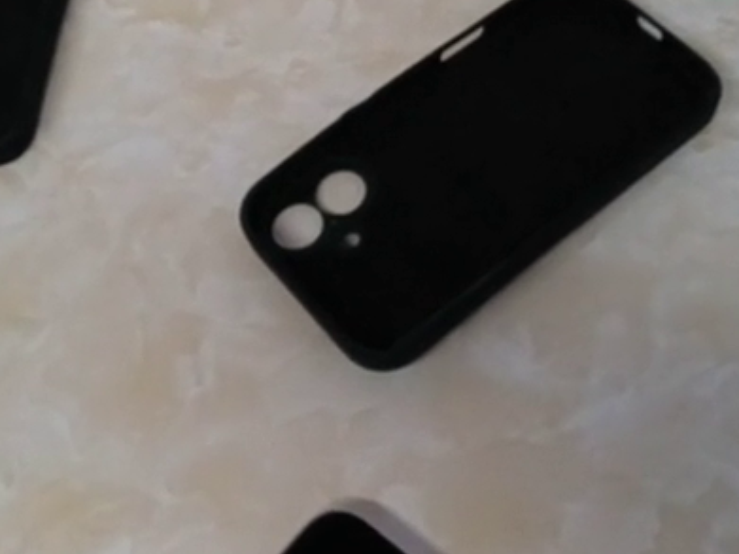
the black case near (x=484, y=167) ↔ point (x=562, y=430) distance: 85 millimeters.
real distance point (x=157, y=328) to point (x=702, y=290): 165 millimeters.
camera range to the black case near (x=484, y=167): 298 millimeters.
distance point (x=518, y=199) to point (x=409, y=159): 37 millimeters.
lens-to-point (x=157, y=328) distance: 293 millimeters.
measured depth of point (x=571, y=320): 280 millimeters.
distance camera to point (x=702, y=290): 281 millimeters.
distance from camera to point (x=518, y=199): 291 millimeters.
